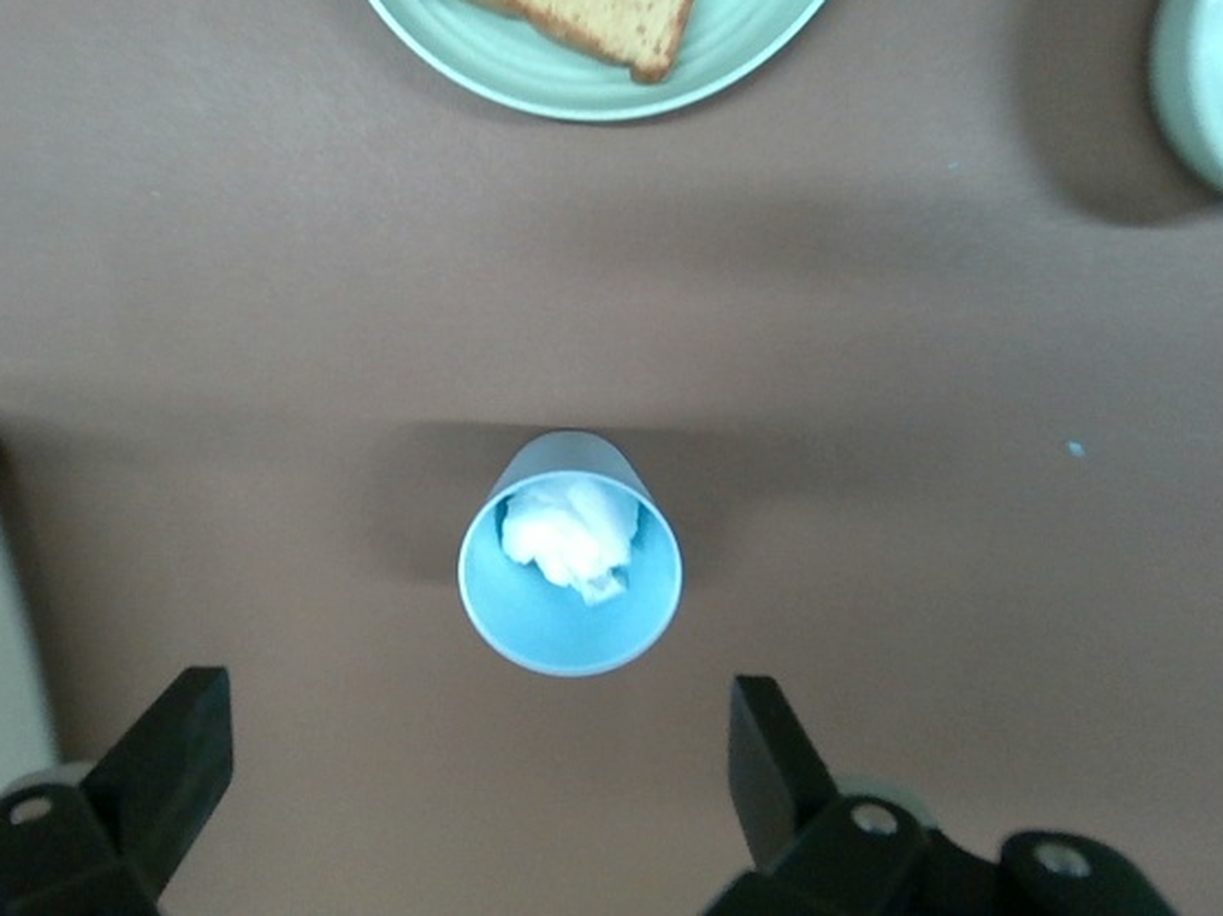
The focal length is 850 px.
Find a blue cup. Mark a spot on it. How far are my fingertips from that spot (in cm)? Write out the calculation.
Where the fingertips would meet: pixel (481, 720), depth ≈ 16.4 cm
Blue cup: pixel (531, 619), depth ≈ 32.3 cm
Forward = object depth - fingertip depth = 32.3 - 16.4 = 15.9 cm
Right of the fingertips ≈ 0.9 cm
Down from the fingertips ≈ 2.1 cm
Straight-line distance = √(forward² + right² + down²) = √(15.9² + 0.9² + 2.1²) = 16.1 cm
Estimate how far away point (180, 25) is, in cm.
32.7
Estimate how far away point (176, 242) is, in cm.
34.8
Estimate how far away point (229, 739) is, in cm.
15.4
